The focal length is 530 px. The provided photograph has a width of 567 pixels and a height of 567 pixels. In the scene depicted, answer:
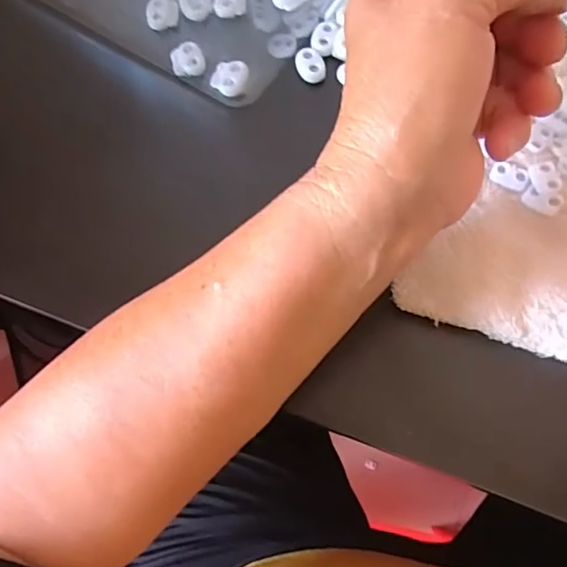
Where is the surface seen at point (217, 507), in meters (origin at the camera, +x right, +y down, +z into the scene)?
(-0.051, 0.174, 0.412)

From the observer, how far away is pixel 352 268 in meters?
0.194

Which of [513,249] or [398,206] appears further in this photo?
[513,249]

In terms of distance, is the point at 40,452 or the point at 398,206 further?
the point at 40,452

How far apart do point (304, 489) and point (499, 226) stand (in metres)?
0.290

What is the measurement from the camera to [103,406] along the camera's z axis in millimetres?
204

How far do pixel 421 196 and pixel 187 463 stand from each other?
135 mm

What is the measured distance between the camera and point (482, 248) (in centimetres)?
25.5

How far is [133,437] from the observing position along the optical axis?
0.202 meters

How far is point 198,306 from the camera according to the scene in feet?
0.657

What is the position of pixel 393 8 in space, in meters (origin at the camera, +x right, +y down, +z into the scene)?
(0.038, -0.095, 0.185)

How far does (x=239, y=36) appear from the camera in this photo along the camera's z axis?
1.124 feet

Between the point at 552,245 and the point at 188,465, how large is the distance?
195 mm

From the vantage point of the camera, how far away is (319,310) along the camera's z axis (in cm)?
20.1

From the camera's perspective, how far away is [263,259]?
19.1 cm

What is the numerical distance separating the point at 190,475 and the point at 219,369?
0.174 ft

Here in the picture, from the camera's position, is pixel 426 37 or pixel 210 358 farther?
pixel 210 358

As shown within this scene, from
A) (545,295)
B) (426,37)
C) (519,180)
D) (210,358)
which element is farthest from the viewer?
(519,180)

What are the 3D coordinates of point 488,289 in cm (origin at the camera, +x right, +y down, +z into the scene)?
(9.5, 0.3, 24.6)

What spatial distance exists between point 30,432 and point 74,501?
3.3cm

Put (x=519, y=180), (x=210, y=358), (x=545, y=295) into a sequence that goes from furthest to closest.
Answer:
(x=519, y=180), (x=545, y=295), (x=210, y=358)

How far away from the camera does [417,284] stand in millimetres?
251
